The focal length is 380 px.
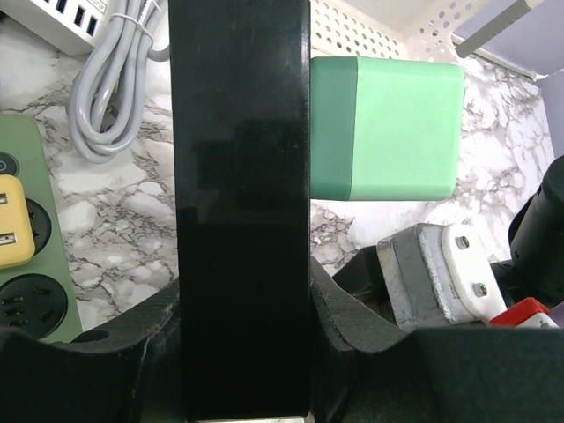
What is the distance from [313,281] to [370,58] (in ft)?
0.21

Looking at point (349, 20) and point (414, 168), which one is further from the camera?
point (349, 20)

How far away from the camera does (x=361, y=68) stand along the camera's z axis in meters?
0.10

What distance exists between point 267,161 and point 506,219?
63.0 centimetres

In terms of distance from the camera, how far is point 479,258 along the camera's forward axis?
156 millimetres

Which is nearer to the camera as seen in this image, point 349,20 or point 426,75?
point 426,75

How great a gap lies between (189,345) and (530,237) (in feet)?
0.62

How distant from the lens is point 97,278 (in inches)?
10.01

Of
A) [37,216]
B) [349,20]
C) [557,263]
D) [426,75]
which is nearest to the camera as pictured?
[426,75]

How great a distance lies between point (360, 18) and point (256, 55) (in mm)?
450

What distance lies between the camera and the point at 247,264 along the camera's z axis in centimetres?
8.9

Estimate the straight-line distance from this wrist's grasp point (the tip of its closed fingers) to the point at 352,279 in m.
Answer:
0.08

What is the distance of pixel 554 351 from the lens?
1.33 inches

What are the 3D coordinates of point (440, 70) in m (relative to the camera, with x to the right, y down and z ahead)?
(0.043, -0.039, 0.105)

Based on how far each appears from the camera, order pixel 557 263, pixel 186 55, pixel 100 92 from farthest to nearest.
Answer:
pixel 100 92 > pixel 557 263 > pixel 186 55

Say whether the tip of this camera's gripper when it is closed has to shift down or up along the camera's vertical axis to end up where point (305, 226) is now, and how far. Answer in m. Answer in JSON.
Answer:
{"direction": "up", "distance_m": 0.017}

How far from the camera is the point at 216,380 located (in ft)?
0.30

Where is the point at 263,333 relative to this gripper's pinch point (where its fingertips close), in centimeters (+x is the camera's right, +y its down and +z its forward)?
(0.5, 0.9, -5.7)

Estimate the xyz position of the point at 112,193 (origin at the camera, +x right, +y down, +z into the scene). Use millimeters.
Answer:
(-121, -13, 270)

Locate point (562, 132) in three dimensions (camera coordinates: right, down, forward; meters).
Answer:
(0.584, -0.164, 0.797)

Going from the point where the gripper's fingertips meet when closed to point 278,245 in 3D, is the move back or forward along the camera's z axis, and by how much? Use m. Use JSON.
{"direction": "back", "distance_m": 0.060}

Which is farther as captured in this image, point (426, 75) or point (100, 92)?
point (100, 92)

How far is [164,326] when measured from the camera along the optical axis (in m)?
0.08

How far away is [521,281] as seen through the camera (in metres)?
0.22

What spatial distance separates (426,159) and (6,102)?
0.26m

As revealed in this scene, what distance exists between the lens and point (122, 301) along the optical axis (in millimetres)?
260
